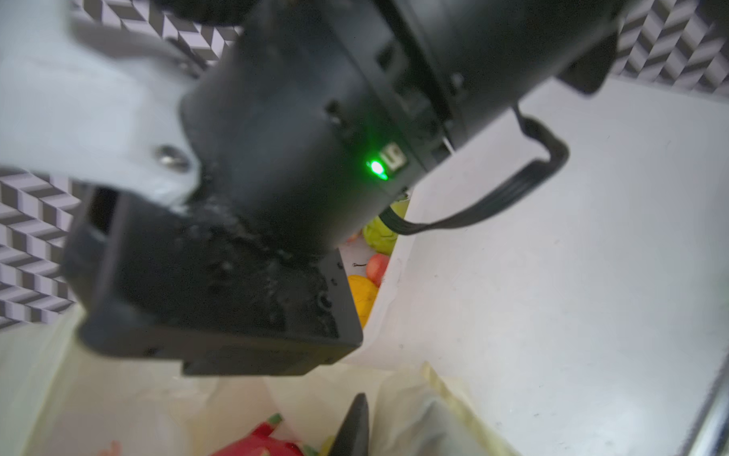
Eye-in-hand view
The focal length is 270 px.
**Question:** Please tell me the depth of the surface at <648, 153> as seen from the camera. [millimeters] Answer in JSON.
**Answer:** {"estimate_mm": 328}

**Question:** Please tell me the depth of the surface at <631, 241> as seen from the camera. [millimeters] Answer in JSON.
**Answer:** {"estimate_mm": 286}

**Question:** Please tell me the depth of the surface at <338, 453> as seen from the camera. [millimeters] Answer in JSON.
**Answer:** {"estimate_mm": 62}

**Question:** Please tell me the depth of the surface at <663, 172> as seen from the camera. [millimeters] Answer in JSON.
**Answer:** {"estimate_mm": 311}

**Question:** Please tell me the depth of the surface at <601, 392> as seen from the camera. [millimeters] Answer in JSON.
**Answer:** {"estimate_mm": 231}

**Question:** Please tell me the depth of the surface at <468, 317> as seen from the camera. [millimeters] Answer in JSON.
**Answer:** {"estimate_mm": 307}

